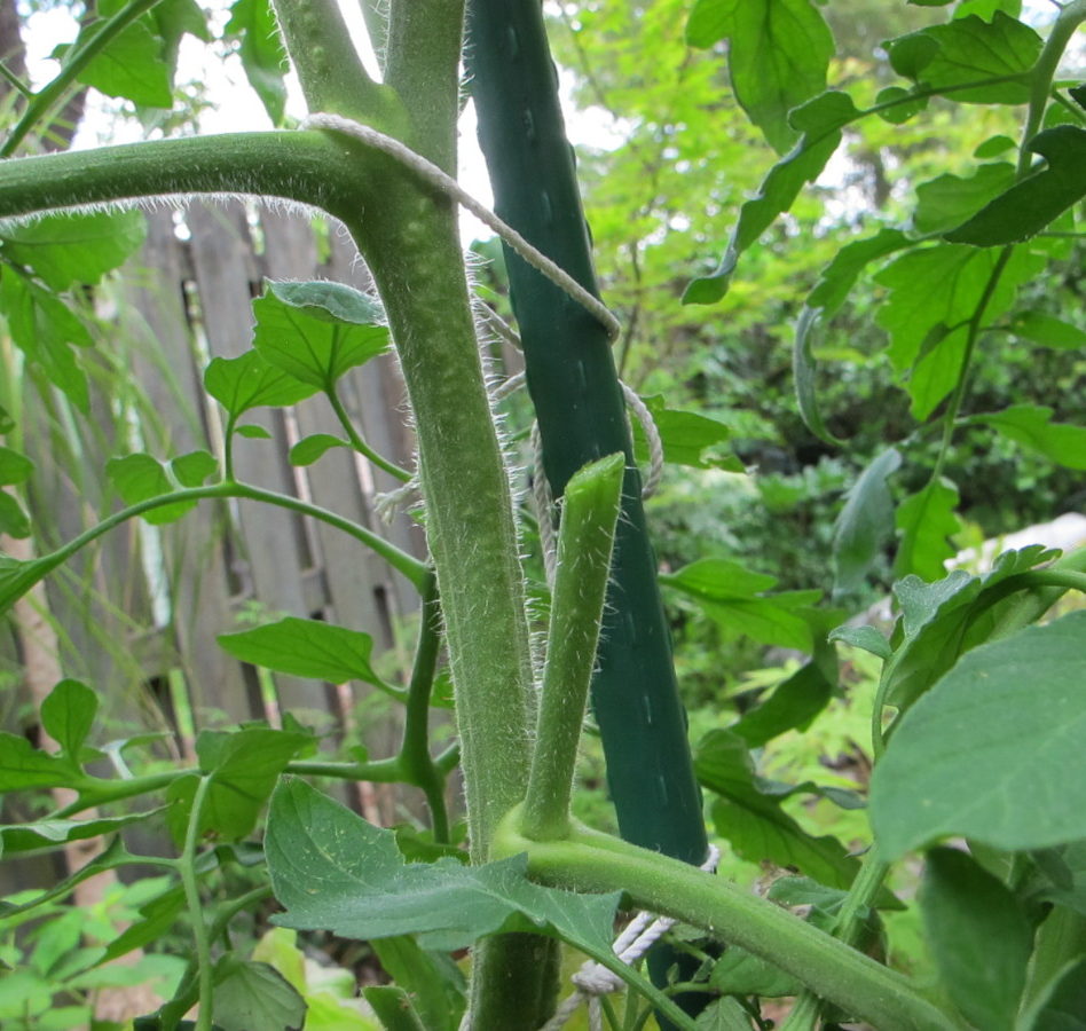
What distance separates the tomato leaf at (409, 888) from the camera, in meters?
Around 0.256 meters
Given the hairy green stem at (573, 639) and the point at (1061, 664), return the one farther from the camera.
The hairy green stem at (573, 639)
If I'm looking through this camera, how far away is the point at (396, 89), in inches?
Around 12.5 inches
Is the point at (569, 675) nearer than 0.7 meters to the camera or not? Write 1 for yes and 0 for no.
1
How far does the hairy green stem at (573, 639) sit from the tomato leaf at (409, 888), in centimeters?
Around 5.3 centimeters
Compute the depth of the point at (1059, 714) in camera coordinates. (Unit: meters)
Around 0.212 meters
